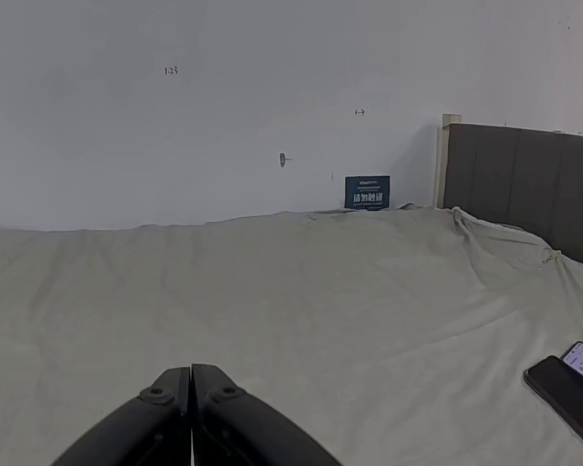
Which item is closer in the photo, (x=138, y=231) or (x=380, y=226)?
(x=138, y=231)

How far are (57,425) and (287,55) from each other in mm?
1097

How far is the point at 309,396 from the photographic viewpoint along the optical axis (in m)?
0.389

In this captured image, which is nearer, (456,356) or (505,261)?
(456,356)

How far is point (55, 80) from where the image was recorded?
33.18 inches

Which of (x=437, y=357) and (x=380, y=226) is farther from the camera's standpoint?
(x=380, y=226)

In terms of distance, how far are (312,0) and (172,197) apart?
788 mm

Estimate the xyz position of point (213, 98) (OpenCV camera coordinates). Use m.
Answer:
(-0.223, -0.406, 1.011)

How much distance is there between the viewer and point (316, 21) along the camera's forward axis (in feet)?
3.396

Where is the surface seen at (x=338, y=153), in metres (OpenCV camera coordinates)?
(0.163, -0.259, 1.184)

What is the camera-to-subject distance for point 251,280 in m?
0.659

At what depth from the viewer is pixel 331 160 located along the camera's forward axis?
1184 millimetres

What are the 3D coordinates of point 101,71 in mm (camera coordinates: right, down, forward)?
(-542, -483, 882)

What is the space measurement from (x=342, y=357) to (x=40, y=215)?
39.52 inches

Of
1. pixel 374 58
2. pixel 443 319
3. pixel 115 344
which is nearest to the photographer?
pixel 115 344

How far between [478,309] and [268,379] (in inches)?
15.19

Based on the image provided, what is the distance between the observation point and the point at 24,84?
811 mm

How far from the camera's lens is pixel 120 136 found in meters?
0.958

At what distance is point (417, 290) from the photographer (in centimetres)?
63.8

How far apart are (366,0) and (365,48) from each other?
0.175m

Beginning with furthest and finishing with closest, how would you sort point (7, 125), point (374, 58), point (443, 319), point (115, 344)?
point (374, 58) → point (7, 125) → point (443, 319) → point (115, 344)

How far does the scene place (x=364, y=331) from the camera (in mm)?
516

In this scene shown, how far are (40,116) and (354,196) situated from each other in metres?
1.062
